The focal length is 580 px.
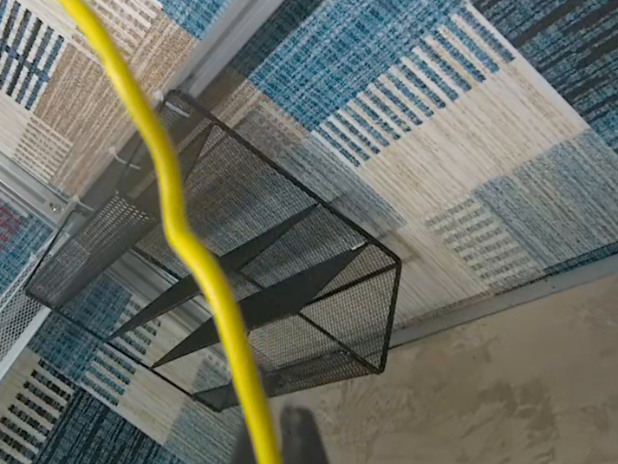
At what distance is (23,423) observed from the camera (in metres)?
0.777

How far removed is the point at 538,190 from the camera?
1.830 feet

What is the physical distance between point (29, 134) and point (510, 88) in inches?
23.80

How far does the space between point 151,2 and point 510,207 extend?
394mm

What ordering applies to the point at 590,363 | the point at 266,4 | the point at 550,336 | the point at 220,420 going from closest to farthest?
the point at 266,4
the point at 590,363
the point at 550,336
the point at 220,420

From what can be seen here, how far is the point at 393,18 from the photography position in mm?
477

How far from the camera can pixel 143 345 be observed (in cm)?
89.9

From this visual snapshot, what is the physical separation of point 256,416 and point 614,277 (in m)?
0.516

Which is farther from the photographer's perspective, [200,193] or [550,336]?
[200,193]

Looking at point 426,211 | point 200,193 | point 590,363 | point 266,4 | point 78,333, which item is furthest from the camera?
point 78,333

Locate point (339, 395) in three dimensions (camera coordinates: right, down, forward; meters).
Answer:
(0.035, 0.183, 0.779)

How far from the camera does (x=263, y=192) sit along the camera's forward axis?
2.280 feet

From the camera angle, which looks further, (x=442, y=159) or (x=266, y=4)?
(x=442, y=159)

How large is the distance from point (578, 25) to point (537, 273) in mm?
268

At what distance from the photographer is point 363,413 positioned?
717 mm

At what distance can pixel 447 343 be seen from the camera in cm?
66.2

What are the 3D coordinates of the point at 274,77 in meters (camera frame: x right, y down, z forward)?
(-0.035, -0.144, 0.564)

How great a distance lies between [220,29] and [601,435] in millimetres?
409

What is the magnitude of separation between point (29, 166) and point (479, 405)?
644mm

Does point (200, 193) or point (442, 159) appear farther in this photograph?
point (200, 193)

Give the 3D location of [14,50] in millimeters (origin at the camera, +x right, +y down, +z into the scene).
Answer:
(-344, -197, 641)

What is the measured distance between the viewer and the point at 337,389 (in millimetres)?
786

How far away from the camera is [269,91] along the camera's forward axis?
579 mm
